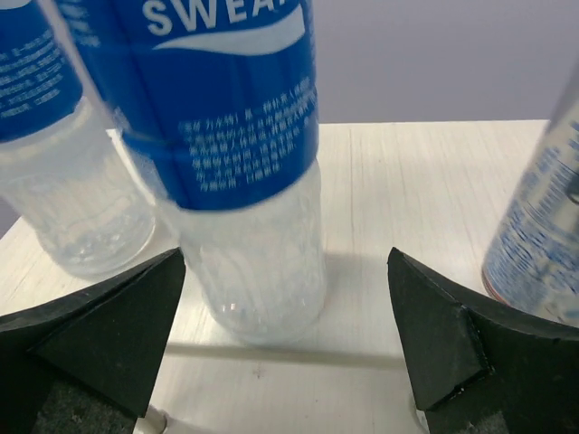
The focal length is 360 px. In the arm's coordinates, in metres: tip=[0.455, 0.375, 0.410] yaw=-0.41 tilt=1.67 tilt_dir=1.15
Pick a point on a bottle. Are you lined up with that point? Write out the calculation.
Bottle: pixel (65, 178)
Spot straight below the gripper: (295, 309)
Offset right in the image ~ -0.101 m
Offset up in the image ~ 0.036 m
Image right, in the arm's axes = (cos(yaw), sin(yaw)) = (cos(-0.41), sin(-0.41)) = (0.917, -0.399)
Image up, in the arm's axes = (-sin(yaw), cos(yaw)) = (0.399, 0.917)
Move = offset right * image right + offset up * image up = -0.101 * (0.917, -0.399) + 0.036 * (0.399, 0.917) = (-0.078, 0.073) m
Goal = tip + move = (0.455, 0.375) + (-0.078, 0.073) = (0.377, 0.448) m
Distance to move = sqrt((-0.078)**2 + 0.073**2) = 0.107 m
Lined up (within 0.02 m)? 0.107 >= 0.02, so no
